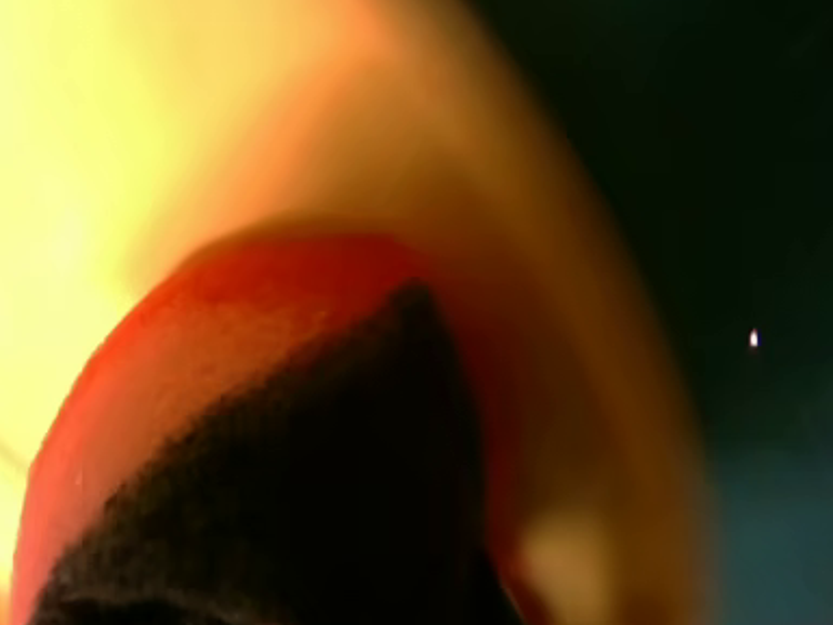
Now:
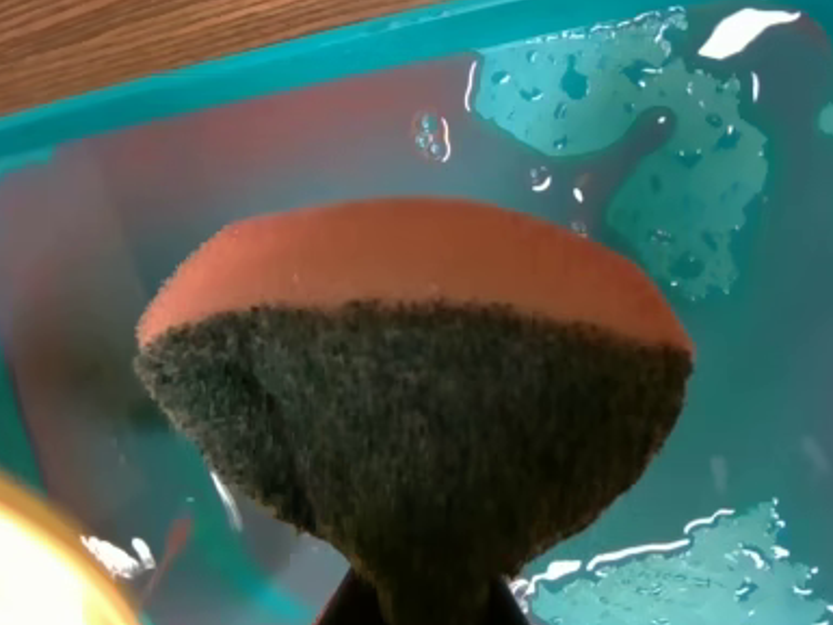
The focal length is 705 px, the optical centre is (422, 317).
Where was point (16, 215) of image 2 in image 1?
out of view
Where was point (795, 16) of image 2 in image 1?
out of view
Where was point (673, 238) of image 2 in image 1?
out of view
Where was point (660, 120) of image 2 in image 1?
out of view
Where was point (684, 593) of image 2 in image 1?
out of view
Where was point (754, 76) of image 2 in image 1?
out of view
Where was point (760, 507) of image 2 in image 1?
out of view
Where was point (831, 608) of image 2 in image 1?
out of view
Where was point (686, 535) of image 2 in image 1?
out of view
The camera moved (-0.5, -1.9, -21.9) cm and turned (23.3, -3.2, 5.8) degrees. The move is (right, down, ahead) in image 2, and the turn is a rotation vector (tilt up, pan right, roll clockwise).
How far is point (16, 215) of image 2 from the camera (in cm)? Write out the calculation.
Same point in image 1: out of view, so can't triangulate
Depth ≈ 33.7 cm
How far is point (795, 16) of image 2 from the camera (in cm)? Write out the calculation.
Same point in image 1: out of view, so can't triangulate
Depth ≈ 21.7 cm
